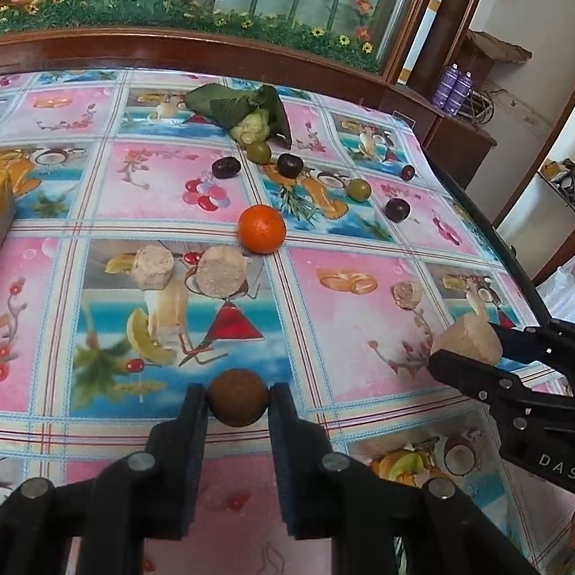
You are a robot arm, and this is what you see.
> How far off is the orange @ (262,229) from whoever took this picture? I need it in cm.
About 23.6 cm from the camera.
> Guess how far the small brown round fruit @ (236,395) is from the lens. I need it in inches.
4.4 in, roughly.
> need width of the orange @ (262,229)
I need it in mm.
Something like 33 mm.
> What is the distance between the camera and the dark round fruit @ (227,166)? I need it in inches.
I'd estimate 11.8 in.
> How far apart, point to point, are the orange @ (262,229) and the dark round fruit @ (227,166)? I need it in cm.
My estimate is 10.0 cm.
